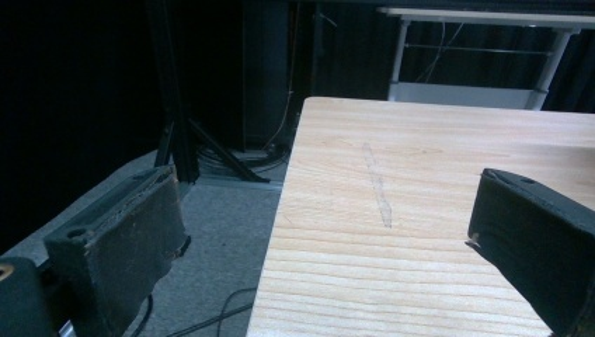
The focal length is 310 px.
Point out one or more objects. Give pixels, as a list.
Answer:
- faint scratch [375,187]

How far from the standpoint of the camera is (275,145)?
57.32 inches
